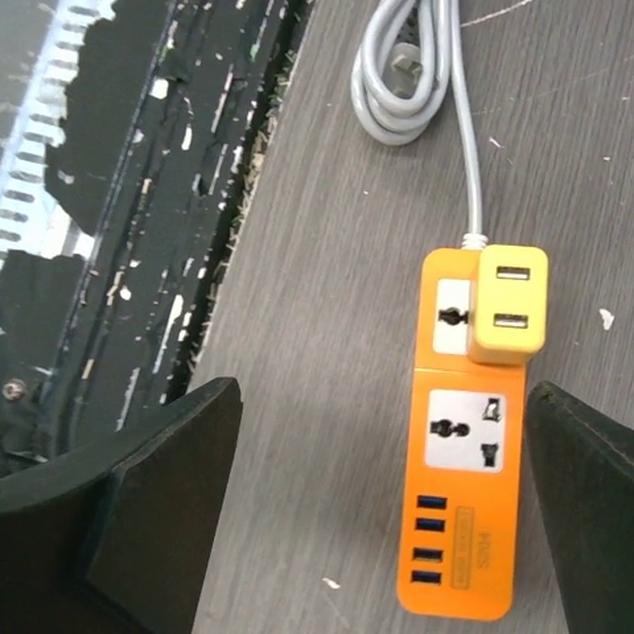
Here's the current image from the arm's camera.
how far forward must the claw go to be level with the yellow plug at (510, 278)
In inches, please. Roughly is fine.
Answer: about 3 in
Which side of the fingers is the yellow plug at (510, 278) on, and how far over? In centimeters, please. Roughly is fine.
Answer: right: 5 cm
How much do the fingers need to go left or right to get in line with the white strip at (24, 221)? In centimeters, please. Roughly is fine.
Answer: left: 19 cm
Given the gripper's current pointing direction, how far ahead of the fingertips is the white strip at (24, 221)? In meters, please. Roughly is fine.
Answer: about 0.15 m
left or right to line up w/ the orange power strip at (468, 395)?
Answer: right
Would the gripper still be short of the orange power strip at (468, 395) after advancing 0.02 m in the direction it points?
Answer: yes
